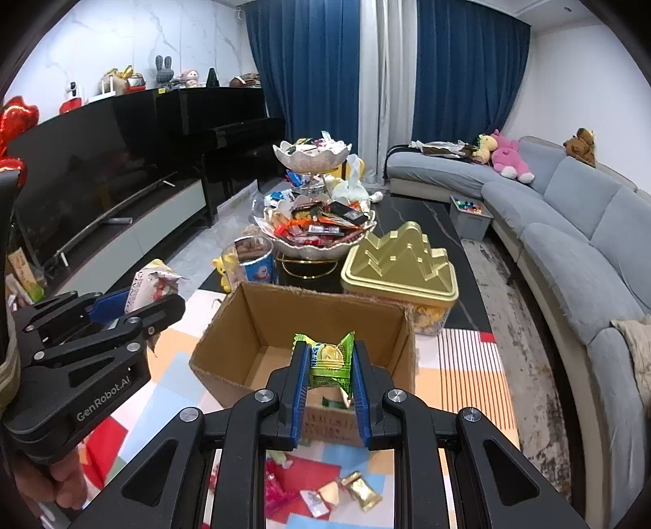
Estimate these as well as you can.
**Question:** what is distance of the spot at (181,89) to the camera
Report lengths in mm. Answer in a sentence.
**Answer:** The camera's distance to the spot at (181,89) comes out to 1122 millimetres.

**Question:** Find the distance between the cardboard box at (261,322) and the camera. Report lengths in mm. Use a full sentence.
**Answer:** In camera coordinates, the cardboard box at (261,322) has a depth of 379 millimetres.

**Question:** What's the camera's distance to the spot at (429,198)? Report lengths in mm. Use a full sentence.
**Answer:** The spot at (429,198) has a depth from the camera of 1735 millimetres.

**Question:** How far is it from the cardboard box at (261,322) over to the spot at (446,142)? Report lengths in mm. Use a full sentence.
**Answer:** Taking depth into account, the cardboard box at (261,322) and the spot at (446,142) are 2618 millimetres apart.

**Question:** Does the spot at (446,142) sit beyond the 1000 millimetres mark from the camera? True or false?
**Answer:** true

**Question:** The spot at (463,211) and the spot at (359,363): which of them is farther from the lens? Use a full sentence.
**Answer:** When the spot at (463,211) and the spot at (359,363) are compared by camera distance, the farther is the spot at (463,211).

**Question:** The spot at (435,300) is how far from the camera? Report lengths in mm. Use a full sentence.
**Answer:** Relative to the camera, the spot at (435,300) sits at a depth of 386 millimetres.

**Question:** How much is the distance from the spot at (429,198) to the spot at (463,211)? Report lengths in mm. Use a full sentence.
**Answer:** The actual distance between the spot at (429,198) and the spot at (463,211) is close to 361 millimetres.

